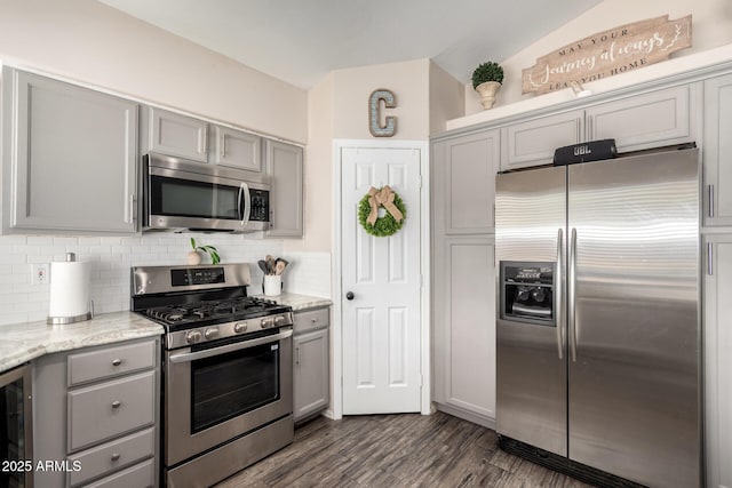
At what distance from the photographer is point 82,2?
196cm

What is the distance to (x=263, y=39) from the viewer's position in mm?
2477

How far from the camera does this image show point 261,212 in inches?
109

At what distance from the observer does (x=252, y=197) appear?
270 cm

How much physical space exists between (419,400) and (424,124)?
2.28m

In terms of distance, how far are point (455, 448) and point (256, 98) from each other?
9.78ft

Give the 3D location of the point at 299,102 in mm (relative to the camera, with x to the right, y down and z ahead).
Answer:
(-588, -1247, 3105)

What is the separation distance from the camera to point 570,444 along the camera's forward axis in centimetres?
210

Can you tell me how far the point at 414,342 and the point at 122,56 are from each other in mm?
2787

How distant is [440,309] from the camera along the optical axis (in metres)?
2.88

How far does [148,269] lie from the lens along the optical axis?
7.91ft

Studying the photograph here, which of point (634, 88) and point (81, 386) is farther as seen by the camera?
point (634, 88)

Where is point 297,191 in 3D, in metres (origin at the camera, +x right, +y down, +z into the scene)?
(-0.59, -0.46, 3.08)

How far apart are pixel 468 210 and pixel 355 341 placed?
1.37 metres

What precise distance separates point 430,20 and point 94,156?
2.32 meters

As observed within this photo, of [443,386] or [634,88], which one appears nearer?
[634,88]

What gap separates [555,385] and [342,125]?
2.39 m

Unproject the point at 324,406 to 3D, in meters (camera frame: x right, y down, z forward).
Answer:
(-0.33, 1.30, 2.83)

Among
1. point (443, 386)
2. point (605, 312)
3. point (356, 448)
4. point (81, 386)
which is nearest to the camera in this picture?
point (81, 386)

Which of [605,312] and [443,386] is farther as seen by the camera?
[443,386]

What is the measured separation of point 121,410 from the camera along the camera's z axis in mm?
1770

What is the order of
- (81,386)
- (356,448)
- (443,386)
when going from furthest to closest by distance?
(443,386), (356,448), (81,386)

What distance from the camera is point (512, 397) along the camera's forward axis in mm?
2316
